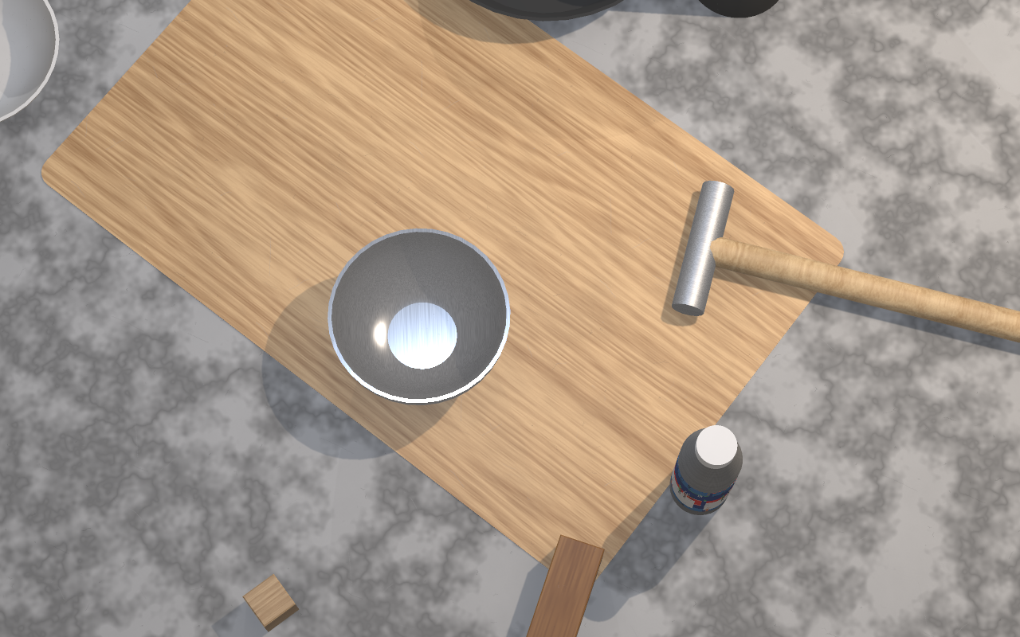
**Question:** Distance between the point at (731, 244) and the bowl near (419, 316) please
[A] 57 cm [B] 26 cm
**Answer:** [B]

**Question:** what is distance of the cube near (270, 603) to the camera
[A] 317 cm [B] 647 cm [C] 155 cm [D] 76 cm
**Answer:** [C]

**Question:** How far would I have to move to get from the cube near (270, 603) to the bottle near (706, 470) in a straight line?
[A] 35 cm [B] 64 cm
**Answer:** [A]

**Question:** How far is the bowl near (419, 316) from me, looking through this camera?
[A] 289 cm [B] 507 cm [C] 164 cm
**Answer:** [C]

